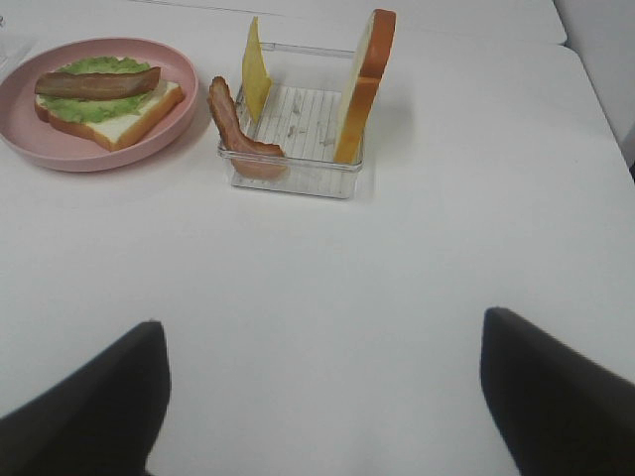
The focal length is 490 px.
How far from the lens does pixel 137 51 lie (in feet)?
1.928

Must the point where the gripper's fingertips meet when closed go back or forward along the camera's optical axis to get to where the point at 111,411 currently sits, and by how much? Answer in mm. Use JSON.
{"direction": "back", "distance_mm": 30}

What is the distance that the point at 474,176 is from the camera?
504 millimetres

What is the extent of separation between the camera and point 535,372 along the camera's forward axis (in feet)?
0.312

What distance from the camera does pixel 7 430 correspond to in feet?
0.243

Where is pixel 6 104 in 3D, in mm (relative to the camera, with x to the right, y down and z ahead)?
(-319, -119, 515)

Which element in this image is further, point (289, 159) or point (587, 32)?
point (587, 32)

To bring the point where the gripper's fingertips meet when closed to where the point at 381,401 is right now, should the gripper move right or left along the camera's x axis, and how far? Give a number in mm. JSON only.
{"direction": "right", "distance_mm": 45}

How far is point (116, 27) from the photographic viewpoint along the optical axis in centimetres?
65.4

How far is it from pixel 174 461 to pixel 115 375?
268 mm

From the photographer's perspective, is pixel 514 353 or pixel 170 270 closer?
pixel 514 353

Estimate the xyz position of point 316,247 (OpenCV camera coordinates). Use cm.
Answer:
(-0.1, 2.4, 43.7)

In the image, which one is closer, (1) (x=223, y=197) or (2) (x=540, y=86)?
(1) (x=223, y=197)

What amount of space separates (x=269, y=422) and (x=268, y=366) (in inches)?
1.58

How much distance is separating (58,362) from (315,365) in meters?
0.185

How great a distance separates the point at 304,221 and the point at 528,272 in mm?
200

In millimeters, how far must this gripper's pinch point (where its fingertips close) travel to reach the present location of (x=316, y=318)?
275

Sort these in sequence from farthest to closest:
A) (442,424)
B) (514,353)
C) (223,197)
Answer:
(223,197) → (442,424) → (514,353)

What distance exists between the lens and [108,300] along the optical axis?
39.5 centimetres

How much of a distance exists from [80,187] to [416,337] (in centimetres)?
33.4

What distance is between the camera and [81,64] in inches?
21.86

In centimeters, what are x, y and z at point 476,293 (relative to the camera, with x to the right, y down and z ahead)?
(13.2, 6.1, 41.3)

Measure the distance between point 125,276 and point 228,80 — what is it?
28.3 cm

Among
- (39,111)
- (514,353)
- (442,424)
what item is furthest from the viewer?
(39,111)

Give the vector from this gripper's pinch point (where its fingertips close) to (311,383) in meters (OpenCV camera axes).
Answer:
(-0.005, 0.086, 0.237)

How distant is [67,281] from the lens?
0.405 meters

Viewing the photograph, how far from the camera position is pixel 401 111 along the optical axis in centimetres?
56.6
